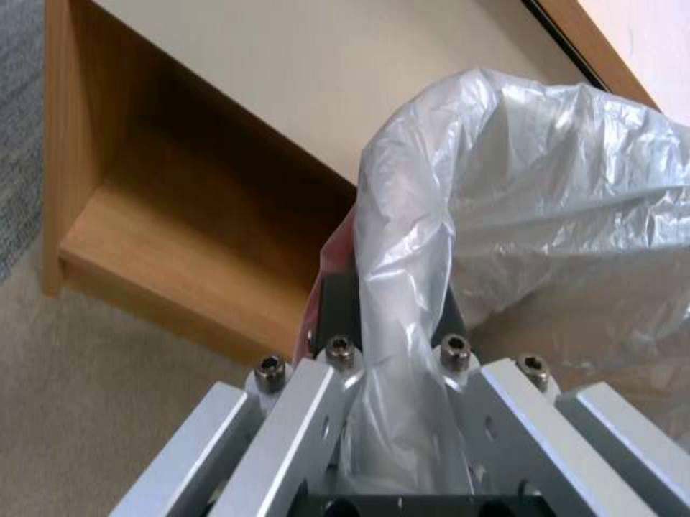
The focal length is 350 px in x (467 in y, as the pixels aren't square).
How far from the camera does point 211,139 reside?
1.723 feet

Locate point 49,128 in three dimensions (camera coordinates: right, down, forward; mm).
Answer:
(-230, -75, 272)

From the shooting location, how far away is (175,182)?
0.454m

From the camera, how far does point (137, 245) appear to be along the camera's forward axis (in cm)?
38.7

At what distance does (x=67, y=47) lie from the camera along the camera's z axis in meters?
0.240

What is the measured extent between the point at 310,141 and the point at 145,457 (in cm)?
30.0

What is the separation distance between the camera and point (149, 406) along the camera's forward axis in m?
0.382

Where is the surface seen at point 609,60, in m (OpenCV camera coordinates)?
(0.165, -0.092, 0.216)

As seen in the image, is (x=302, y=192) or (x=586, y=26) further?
(x=302, y=192)

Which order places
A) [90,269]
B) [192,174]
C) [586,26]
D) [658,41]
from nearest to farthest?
[586,26]
[90,269]
[192,174]
[658,41]

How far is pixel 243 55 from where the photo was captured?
237 mm

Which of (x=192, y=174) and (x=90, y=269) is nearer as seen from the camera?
(x=90, y=269)

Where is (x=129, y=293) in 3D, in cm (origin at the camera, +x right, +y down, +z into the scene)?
(-23.8, 3.0, 38.8)

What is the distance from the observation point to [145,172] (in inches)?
17.12

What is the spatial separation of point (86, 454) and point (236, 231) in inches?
9.54

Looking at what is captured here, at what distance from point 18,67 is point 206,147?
261mm

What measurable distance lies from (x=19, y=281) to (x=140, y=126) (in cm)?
19.1

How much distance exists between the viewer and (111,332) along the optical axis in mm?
393

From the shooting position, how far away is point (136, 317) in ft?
1.358

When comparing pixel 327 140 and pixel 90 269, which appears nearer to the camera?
pixel 327 140

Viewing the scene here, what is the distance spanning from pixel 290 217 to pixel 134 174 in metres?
0.212

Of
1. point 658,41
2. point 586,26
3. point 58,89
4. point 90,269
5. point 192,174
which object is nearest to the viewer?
point 586,26

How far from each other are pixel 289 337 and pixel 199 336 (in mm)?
108
